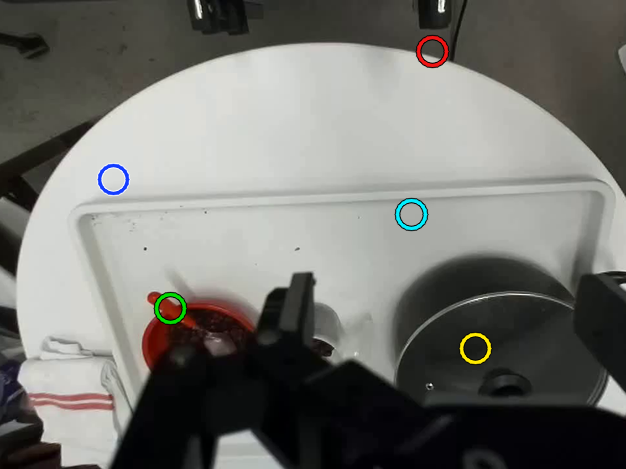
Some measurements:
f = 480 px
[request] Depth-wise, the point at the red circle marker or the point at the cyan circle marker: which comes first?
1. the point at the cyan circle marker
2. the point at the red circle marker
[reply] 1. the point at the cyan circle marker
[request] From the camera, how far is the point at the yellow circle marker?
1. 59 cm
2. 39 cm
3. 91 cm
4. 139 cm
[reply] 1. 59 cm
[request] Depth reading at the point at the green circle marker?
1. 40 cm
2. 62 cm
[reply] 2. 62 cm
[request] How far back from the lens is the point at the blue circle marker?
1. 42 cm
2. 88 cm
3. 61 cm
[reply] 3. 61 cm
